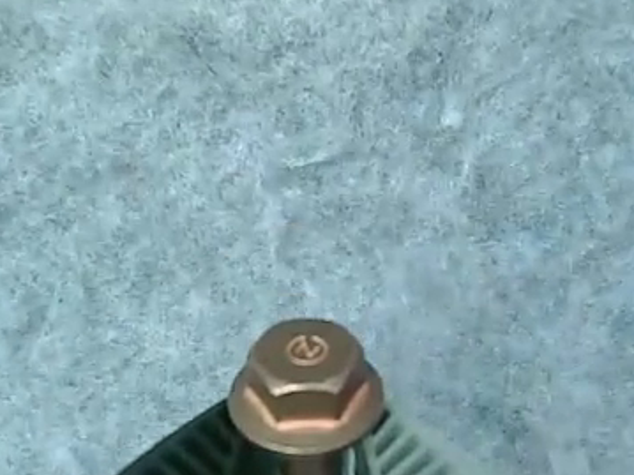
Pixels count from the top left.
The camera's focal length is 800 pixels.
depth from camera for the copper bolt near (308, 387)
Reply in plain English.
It's 103 millimeters away.
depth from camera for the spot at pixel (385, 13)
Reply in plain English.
It's 162 millimeters away.
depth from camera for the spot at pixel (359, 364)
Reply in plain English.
It's 107 millimeters away.
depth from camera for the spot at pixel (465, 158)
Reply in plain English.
It's 174 millimeters away.
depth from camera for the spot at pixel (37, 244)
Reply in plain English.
It's 187 millimeters away.
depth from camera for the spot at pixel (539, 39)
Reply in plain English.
It's 163 millimeters away.
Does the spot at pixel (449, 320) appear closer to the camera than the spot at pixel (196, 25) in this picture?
no
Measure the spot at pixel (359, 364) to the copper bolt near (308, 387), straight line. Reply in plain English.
About 9 millimeters, straight-line.
